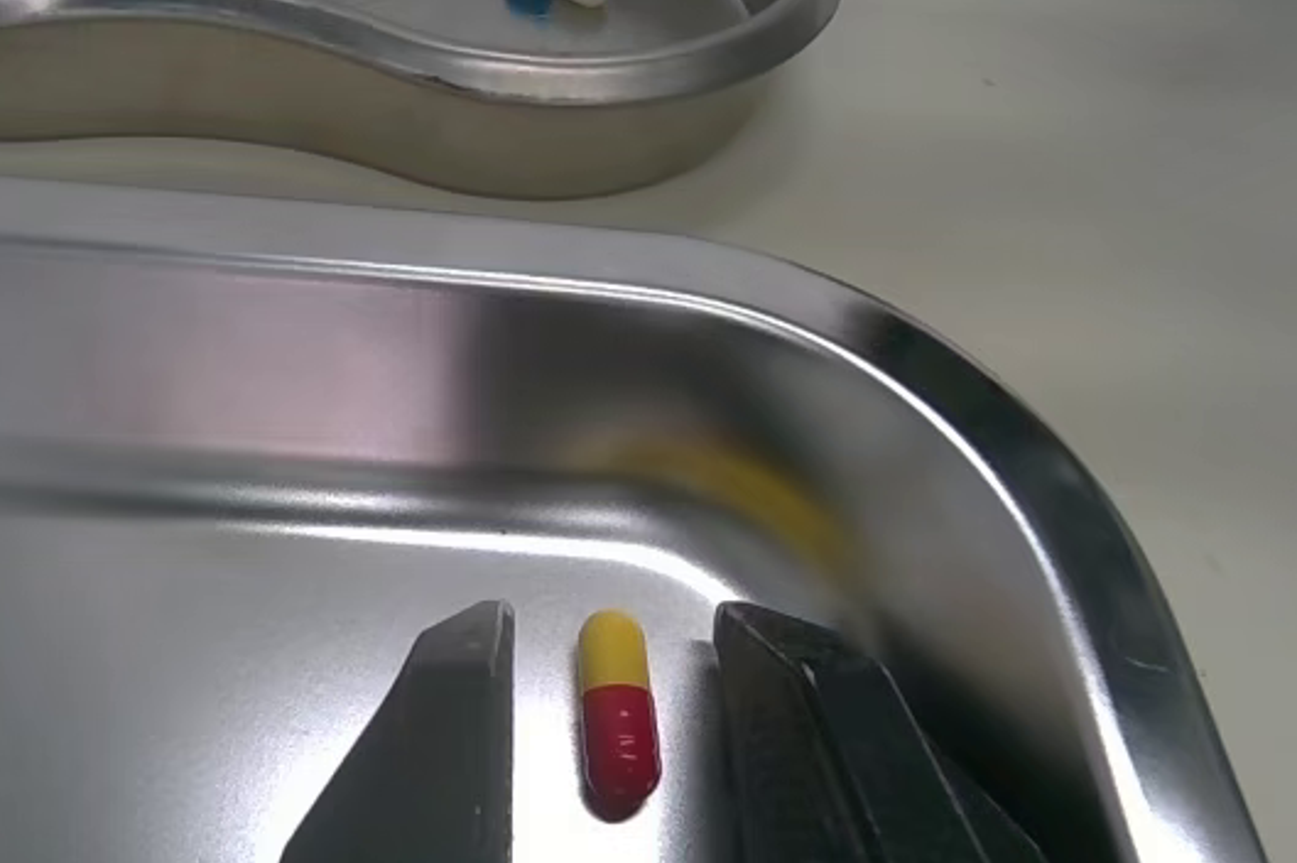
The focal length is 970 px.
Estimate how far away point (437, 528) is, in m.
0.113
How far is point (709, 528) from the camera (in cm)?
11.5
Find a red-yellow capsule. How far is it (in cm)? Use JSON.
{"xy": [614, 663], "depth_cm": 10.3}
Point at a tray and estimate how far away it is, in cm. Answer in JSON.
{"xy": [435, 72], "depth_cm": 12.6}
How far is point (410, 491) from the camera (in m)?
0.114
